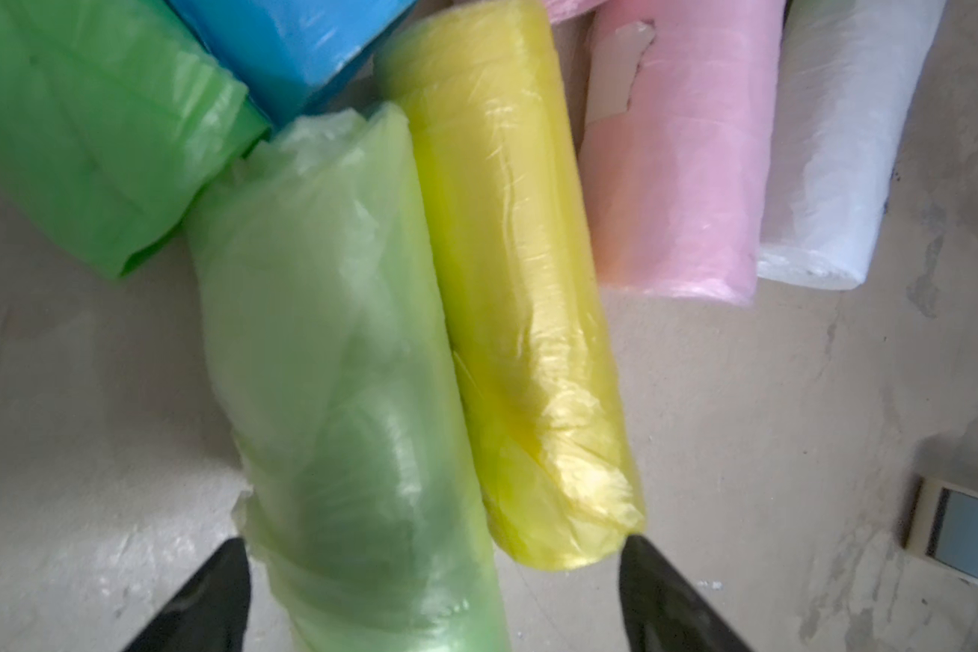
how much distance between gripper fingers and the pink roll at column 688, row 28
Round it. 13 centimeters
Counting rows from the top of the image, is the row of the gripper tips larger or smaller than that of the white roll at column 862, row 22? larger
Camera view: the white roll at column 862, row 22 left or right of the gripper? right
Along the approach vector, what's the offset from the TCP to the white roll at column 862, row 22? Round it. 13 centimeters
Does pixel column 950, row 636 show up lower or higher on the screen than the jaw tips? lower
